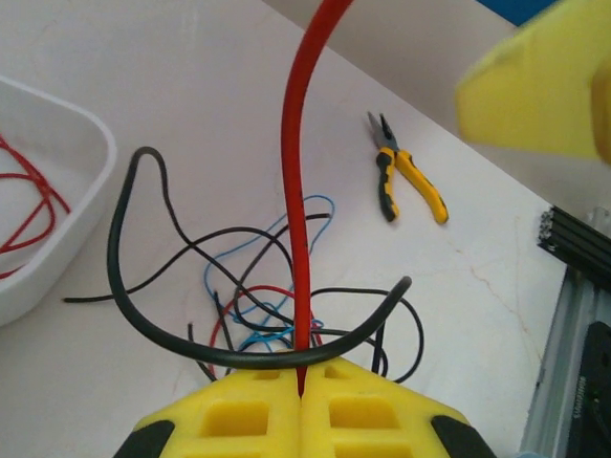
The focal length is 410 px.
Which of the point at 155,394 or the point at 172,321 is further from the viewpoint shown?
the point at 172,321

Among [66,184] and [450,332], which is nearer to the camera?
[66,184]

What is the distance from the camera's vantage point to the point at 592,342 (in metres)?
0.395

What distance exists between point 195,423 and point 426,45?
0.607 meters

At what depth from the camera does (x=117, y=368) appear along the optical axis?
0.258 metres

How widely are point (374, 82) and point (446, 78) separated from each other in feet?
0.348

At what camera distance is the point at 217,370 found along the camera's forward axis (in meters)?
0.278

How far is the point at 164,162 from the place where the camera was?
1.190ft

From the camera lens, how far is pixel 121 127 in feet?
1.219

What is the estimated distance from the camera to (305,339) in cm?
8.8

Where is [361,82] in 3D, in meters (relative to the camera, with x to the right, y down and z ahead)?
(0.074, -0.196, 0.548)

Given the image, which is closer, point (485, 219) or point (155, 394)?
point (155, 394)

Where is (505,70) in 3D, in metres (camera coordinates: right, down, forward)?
(0.049, -0.039, 0.101)

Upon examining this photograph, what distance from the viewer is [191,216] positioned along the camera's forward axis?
34.1 centimetres

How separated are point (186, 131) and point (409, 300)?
0.857 feet

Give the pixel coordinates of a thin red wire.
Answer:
(298,181)

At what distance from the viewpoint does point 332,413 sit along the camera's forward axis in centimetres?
7.1

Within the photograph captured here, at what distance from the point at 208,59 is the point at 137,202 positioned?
0.225m
